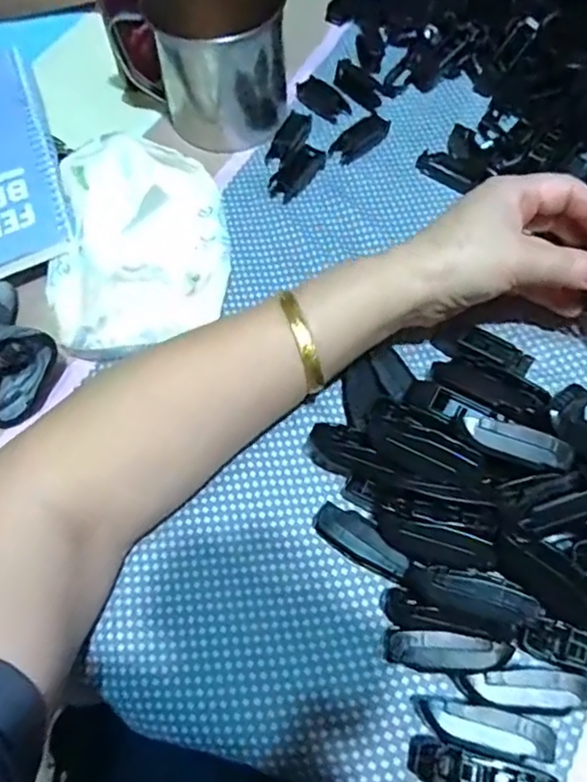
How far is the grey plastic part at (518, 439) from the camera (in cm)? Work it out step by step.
Endpoints: (462, 423), (573, 461)
Real size: about 5.5 cm
Apparent size = sqrt((573 - 462)^2 + (461 - 423)^2) = 117 px
Focal length: about 610 px
Distance = focal length * real size / apparent size = 610 * 5.5 / 117 = 28.7 cm
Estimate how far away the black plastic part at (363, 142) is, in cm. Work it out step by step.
Endpoints: (329, 156), (382, 118)
Real size: about 4.6 cm
Apparent size = sqrt((382 - 329)^2 + (156 - 118)^2) = 65 px
Distance = focal length * real size / apparent size = 610 * 4.6 / 65 = 43.2 cm
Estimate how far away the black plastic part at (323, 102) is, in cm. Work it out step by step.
Endpoints: (304, 81), (350, 114)
Real size: about 4.3 cm
Apparent size = sqrt((350 - 304)^2 + (114 - 81)^2) = 57 px
Distance = focal length * real size / apparent size = 610 * 4.3 / 57 = 46.0 cm
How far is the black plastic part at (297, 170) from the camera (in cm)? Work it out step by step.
Endpoints: (315, 148), (271, 197)
Real size: about 4.6 cm
Apparent size = sqrt((315 - 271)^2 + (197 - 148)^2) = 66 px
Distance = focal length * real size / apparent size = 610 * 4.6 / 66 = 42.5 cm
